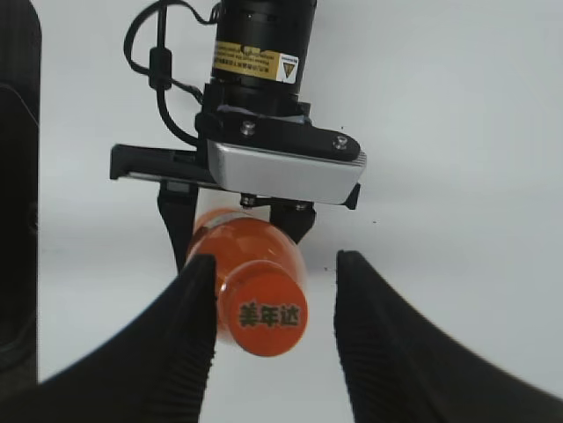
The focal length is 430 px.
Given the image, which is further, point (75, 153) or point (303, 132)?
point (75, 153)

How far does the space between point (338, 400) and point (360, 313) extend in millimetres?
368

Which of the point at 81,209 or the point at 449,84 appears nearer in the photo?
the point at 81,209

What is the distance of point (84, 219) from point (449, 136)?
13.86 inches

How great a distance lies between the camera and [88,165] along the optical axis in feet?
1.169

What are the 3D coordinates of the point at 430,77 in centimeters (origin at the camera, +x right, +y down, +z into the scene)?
(14.7, -11.8, 43.4)

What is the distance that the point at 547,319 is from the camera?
1.556 feet

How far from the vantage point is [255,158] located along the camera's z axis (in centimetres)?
20.1

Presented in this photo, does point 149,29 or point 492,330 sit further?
point 492,330

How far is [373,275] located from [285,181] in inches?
4.51

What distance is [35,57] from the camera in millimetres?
341

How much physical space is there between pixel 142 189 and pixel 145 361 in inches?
12.35

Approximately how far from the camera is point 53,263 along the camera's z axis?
0.352m

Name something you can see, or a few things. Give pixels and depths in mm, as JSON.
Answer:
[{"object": "cap", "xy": [261, 318], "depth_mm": 159}]

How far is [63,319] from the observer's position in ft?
1.165

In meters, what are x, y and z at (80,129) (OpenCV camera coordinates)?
(-0.165, -0.054, 0.354)

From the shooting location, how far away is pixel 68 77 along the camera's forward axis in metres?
0.350

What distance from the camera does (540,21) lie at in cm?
45.9
